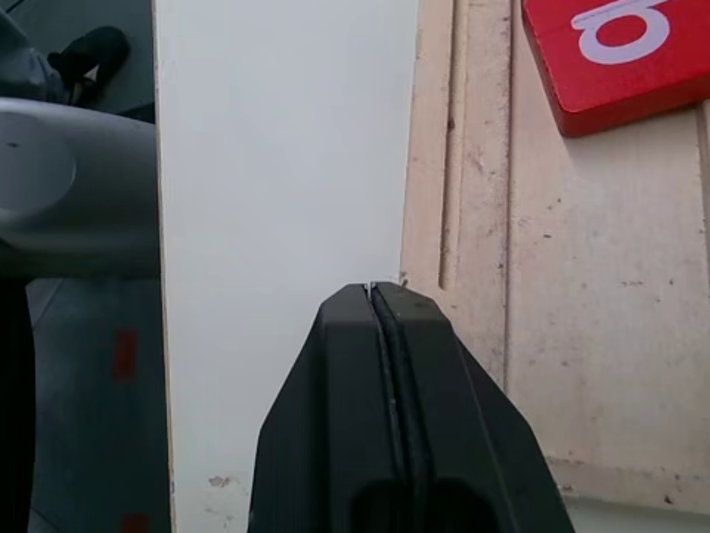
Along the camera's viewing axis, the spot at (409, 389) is 6.7 centimeters out.
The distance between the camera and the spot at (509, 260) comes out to 10.6 centimeters.
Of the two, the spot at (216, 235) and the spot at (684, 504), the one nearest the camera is the spot at (684, 504).
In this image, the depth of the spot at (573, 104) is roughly 9.9 centimeters.
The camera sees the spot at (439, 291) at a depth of 10.7 centimeters.
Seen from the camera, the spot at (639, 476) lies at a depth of 9.4 centimeters.
